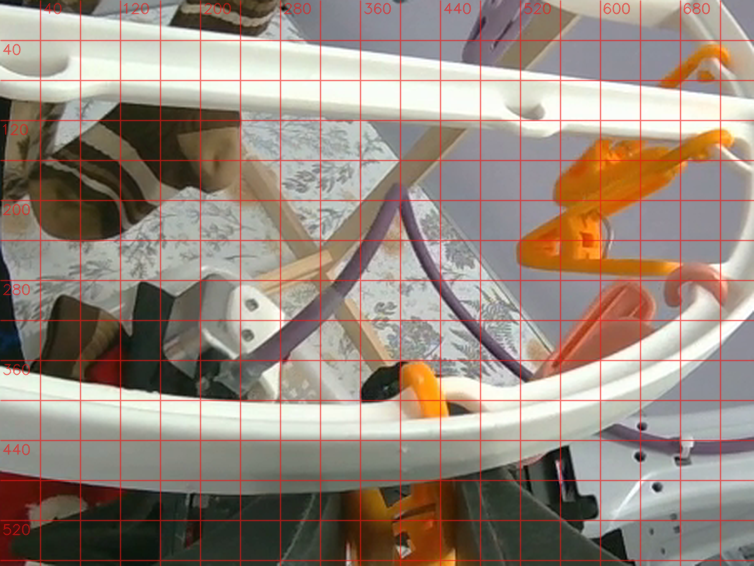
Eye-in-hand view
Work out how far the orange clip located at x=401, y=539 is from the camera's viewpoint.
12.2 cm

